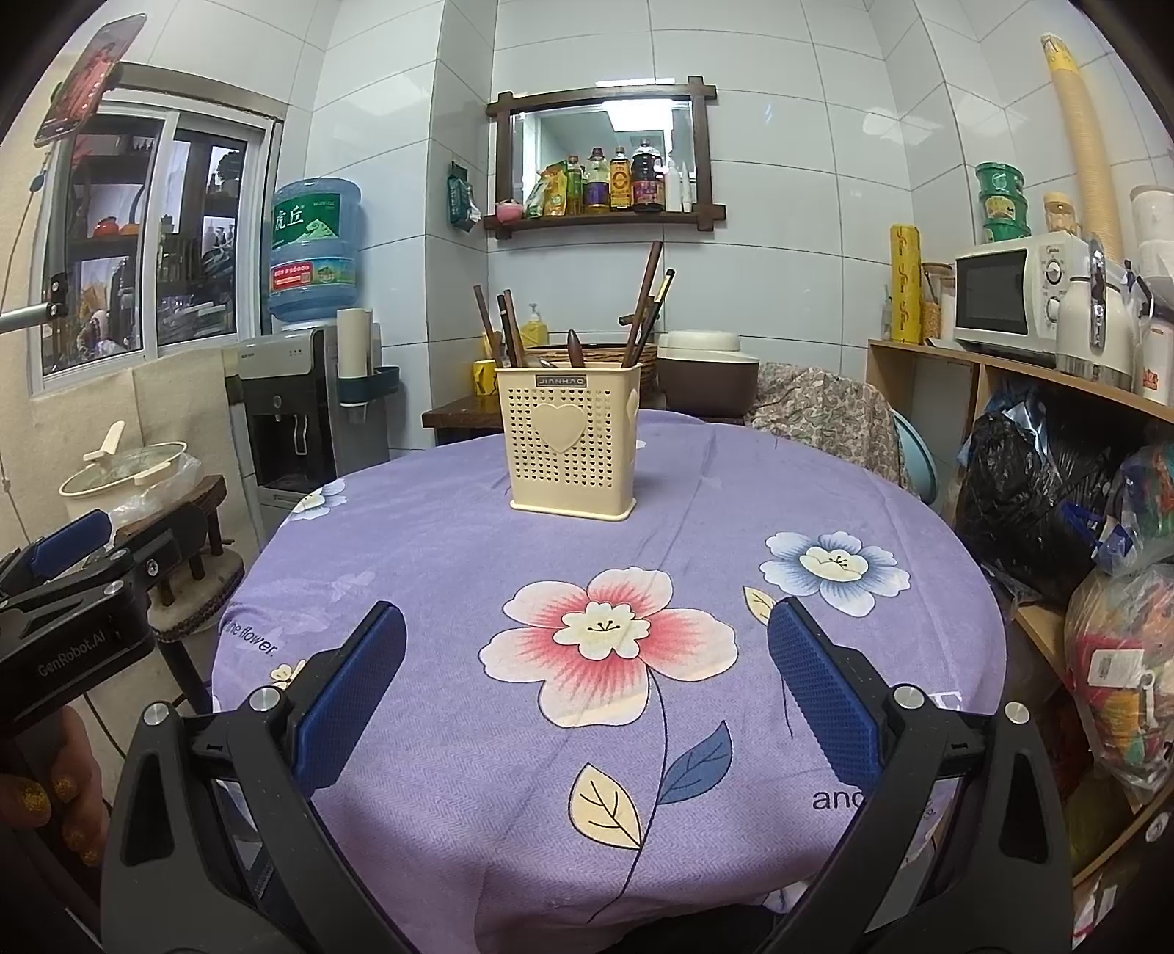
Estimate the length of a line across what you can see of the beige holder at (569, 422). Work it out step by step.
Physical span ≈ 13.5 cm
Edge pixels: (505, 437), (634, 442)
Apparent span = √((634 − 505)² + (442 − 437)²) = 129 px
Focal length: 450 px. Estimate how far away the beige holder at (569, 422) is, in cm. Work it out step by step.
Distance = focal length × physical span / apparent span = 450 × 13.5 / 129 = 47.1 cm
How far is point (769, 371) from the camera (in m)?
1.03
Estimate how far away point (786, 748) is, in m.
0.18
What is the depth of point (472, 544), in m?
0.41
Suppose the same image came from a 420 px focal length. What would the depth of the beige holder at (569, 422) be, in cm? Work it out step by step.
Distance = focal length × physical span / apparent span = 420 × 13.5 / 129 = 44.0 cm
